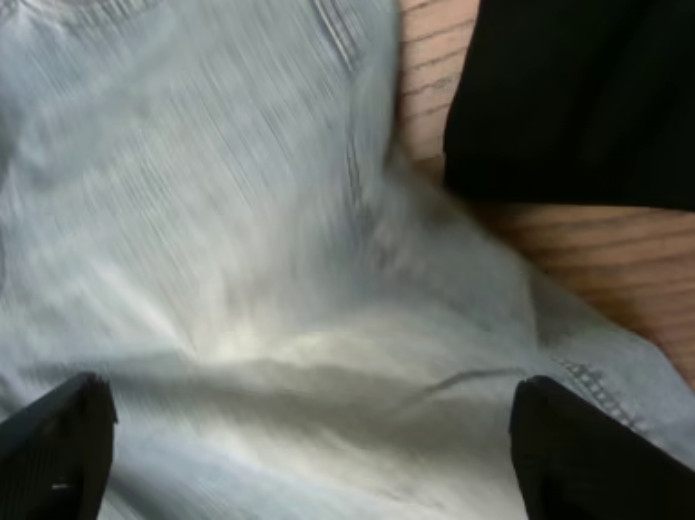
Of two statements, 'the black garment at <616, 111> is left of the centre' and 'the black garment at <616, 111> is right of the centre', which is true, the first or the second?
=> the second
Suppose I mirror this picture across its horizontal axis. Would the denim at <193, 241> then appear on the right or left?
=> left
